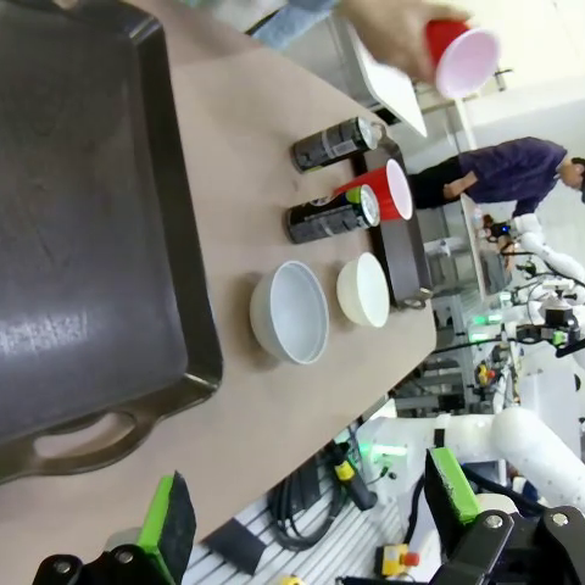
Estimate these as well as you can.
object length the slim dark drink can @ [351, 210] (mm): 121
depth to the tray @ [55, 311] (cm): 28.2
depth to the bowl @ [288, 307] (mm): 517
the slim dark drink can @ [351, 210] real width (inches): 1.7
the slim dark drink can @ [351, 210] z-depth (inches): 20.2
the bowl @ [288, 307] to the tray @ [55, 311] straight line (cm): 28.6
